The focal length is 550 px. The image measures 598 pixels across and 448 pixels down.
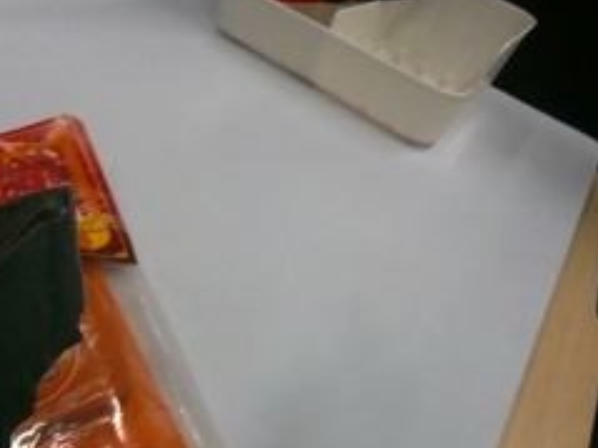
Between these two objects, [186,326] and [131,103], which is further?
[131,103]

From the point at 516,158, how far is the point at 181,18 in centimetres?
30.4

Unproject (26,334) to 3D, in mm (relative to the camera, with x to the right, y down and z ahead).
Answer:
(-36, 15, 73)

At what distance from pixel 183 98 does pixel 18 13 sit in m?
0.141

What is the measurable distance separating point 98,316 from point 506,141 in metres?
0.380

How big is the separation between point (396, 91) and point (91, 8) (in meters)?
0.248

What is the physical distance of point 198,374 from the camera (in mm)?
219

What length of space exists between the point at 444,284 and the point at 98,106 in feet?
0.753

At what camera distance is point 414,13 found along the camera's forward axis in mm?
480

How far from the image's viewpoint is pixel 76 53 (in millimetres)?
363

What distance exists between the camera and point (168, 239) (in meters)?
0.267

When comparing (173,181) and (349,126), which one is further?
(349,126)

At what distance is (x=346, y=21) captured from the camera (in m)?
0.420

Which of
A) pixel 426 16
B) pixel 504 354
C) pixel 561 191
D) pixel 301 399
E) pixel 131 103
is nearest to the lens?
pixel 301 399

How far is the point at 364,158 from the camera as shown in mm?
376

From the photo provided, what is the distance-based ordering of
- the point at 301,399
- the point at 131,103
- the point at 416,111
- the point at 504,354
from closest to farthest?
1. the point at 301,399
2. the point at 504,354
3. the point at 131,103
4. the point at 416,111

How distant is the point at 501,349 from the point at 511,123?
0.281 meters

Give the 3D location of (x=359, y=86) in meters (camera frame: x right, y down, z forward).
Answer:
(0.045, -0.103, 0.401)

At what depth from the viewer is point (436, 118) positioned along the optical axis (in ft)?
1.262

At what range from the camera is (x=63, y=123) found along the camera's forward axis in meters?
0.263

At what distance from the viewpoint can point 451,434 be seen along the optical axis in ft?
0.772

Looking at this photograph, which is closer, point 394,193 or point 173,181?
point 173,181

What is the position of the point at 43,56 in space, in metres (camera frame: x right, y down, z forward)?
(-0.168, -0.111, 0.349)
